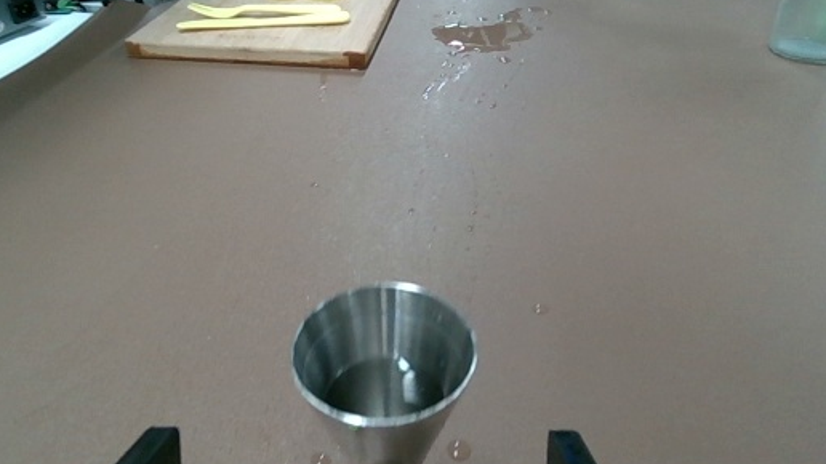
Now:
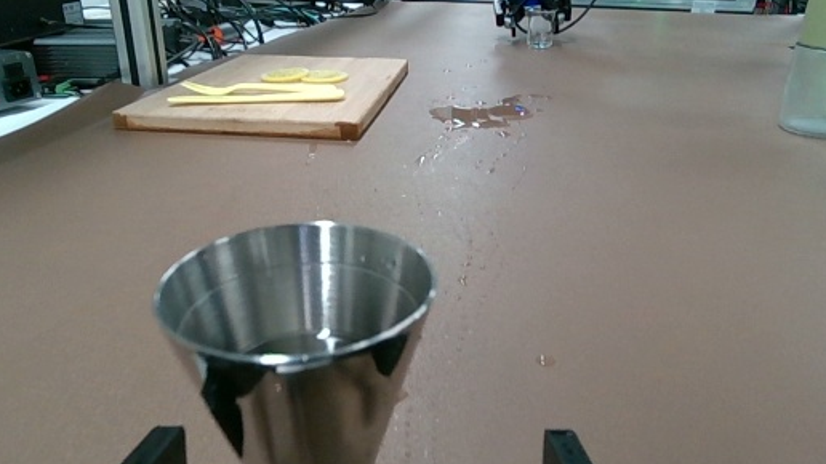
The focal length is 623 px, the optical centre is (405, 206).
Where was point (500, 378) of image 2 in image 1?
[503, 325]
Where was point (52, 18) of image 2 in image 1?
out of view
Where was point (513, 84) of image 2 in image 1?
out of view
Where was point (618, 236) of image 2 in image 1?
[607, 179]
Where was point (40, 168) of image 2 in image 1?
[69, 107]
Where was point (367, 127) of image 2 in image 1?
[373, 53]
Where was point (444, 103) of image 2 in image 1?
[445, 19]
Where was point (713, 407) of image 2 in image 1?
[672, 349]
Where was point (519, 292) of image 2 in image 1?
[519, 240]
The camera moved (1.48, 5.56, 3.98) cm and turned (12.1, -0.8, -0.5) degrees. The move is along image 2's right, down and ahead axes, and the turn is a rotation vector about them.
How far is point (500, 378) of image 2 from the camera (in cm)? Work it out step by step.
Same point in image 1: (503, 325)
Lens distortion: small
With the camera's turn undone = (503, 325) rotated by (-12.1, 0.8, 0.5) degrees = (517, 471)
Disparity in y = 471 - 378 = 93 px
Pixels from centre = 471 - 206 = 265 px
Depth = (focal length × move down - pixels from centre × move ahead) / disparity = (623 × 5.56 - 265 × 3.98) / 93 = (3463.88 - 1054.7) / 93 = 2409.18 / 93 = 25.9 cm
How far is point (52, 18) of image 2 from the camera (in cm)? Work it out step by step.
Same point in image 1: out of view, so can't triangulate
Estimated depth ≈ 79.4 cm
